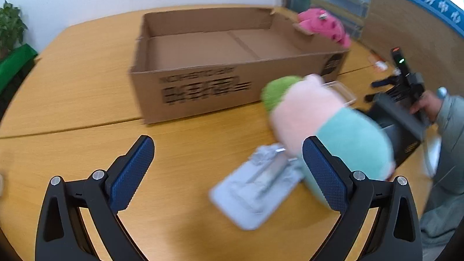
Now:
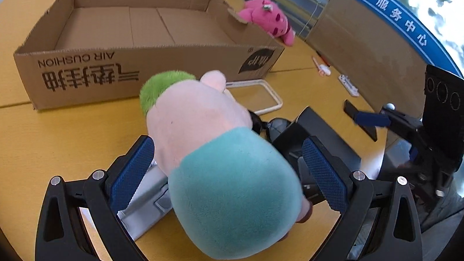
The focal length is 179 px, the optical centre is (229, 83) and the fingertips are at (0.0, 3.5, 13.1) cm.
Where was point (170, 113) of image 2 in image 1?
[298, 104]
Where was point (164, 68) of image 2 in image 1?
[267, 78]
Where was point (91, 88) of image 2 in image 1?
[209, 99]
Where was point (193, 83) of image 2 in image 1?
[306, 82]
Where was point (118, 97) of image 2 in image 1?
[230, 106]
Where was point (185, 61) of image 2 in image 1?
[279, 72]
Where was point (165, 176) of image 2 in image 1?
[288, 159]
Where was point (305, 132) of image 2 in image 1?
[385, 112]
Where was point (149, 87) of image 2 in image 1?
[271, 89]
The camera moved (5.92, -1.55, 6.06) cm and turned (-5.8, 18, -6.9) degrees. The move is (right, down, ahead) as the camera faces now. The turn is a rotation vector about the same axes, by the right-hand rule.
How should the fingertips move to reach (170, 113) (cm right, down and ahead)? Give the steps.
In image 1: (298, 104)
Lens distortion: too large to triangulate
Estimated depth ≈ 12.8 cm
Right of the camera ≈ -4.4 cm
Down from the camera ≈ 2.2 cm
From the fingertips = (right, down, depth) - fingertips = (-4.4, 2.2, 12.8) - (0.0, 3.5, 13.1) = (-4.4, -1.3, -0.3) cm
Would the fingertips close on that exact spot? maybe
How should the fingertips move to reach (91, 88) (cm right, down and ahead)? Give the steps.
In image 1: (209, 99)
Lens distortion: too large to triangulate
Estimated depth ≈ 16.6 cm
Right of the camera ≈ -16.2 cm
Down from the camera ≈ 0.5 cm
From the fingertips = (right, down, depth) - fingertips = (-16.2, 0.5, 16.6) - (0.0, 3.5, 13.1) = (-16.2, -3.0, 3.5) cm
Would the fingertips close on that exact spot? no
